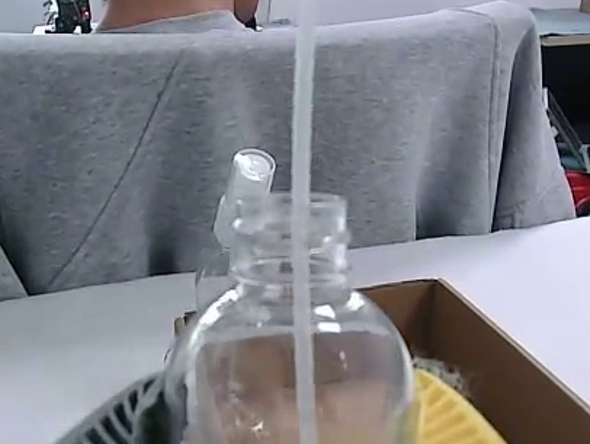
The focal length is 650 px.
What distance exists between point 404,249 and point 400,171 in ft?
0.223

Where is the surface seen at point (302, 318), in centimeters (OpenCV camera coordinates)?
(0.1, 1.5, 10.2)

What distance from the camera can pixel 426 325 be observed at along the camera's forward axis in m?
0.408

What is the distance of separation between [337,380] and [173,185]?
0.434m

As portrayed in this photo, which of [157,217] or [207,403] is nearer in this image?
[207,403]

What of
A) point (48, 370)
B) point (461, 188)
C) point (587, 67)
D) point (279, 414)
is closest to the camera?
point (279, 414)

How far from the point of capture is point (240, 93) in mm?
496

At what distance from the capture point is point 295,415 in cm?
9.6

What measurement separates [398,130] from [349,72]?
0.067 meters

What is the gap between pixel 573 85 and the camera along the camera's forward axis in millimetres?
2088

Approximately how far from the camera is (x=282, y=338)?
0.331 ft

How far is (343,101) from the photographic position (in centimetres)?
53.2

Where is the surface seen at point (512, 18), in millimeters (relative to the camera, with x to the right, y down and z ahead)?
(172, -161, 541)

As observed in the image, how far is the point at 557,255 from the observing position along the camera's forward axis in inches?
21.78

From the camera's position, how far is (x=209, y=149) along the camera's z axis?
1.666 ft

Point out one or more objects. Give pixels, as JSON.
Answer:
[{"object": "box", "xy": [529, 406]}, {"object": "clear bottle", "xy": [289, 390]}, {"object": "thin white tube", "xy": [304, 112]}]

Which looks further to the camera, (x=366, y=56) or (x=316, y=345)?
(x=366, y=56)

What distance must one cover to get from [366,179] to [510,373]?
0.818ft
